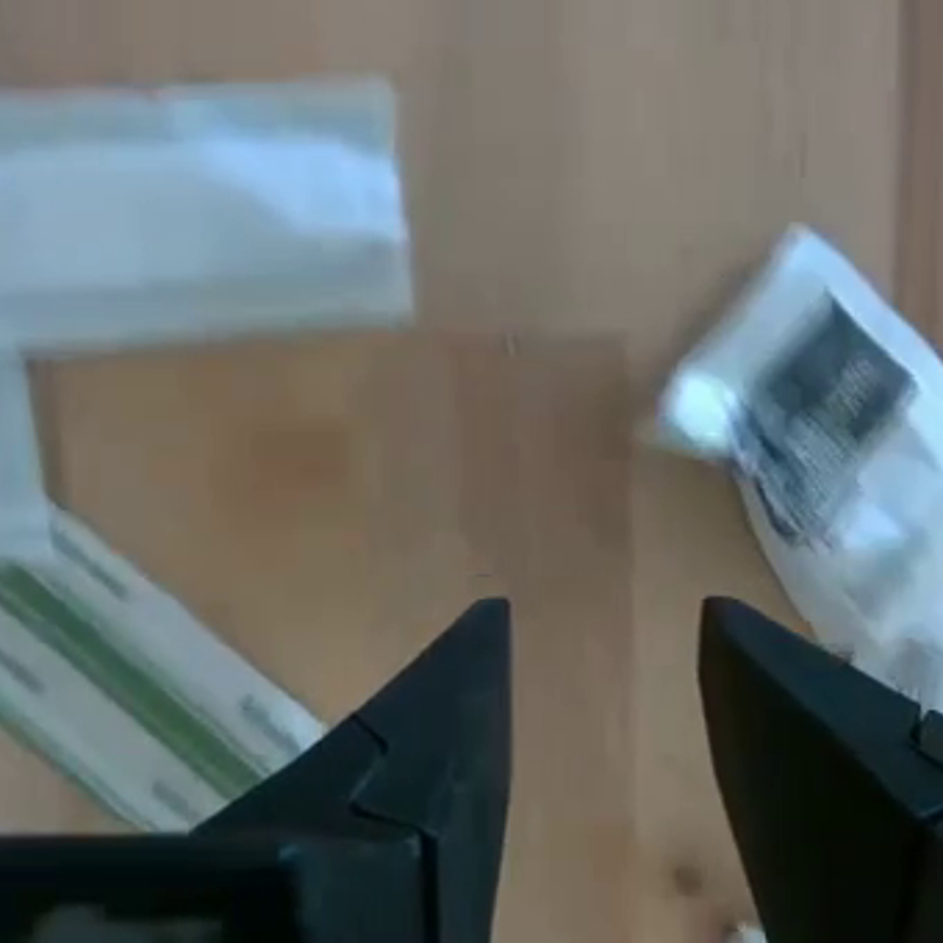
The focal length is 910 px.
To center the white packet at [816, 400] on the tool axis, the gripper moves 3 centimetres to the right and 2 centimetres up.
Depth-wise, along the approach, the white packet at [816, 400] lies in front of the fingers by 5 centimetres.
